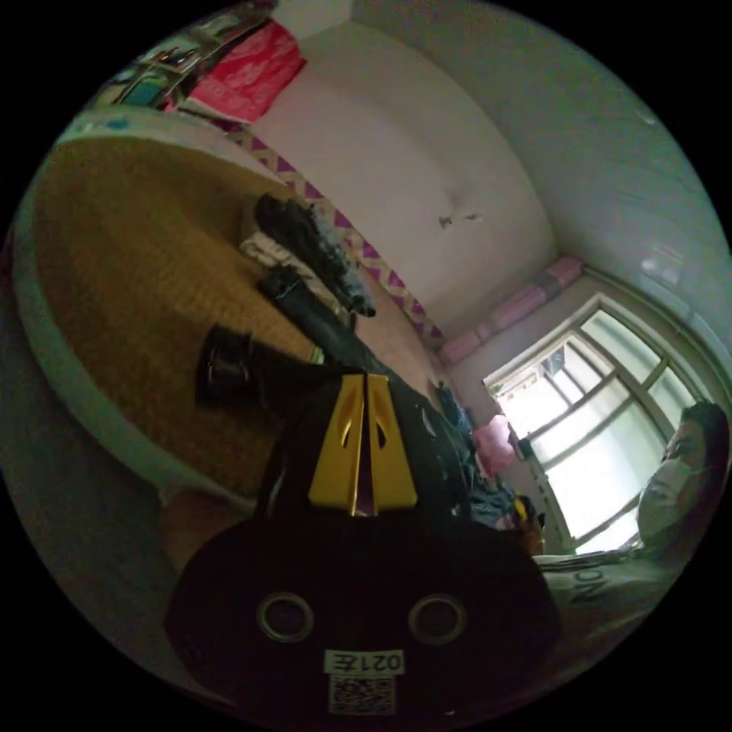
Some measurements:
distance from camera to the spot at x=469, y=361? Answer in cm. 252.9 centimetres.
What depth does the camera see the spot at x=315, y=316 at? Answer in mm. 487 millimetres.
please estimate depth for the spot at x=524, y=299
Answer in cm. 211.4 centimetres.
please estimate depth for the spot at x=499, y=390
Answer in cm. 219.2 centimetres.
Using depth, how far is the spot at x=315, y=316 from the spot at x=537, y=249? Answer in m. 3.015 metres.
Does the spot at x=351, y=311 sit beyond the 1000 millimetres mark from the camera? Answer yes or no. No.
